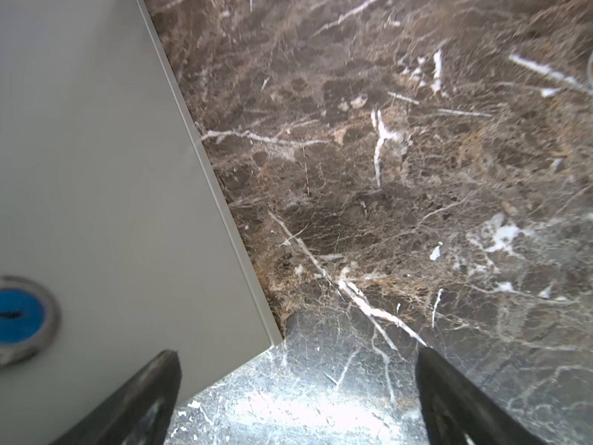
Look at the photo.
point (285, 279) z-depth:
0.230 m
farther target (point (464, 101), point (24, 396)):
Point (464, 101)
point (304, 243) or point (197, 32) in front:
Point (304, 243)
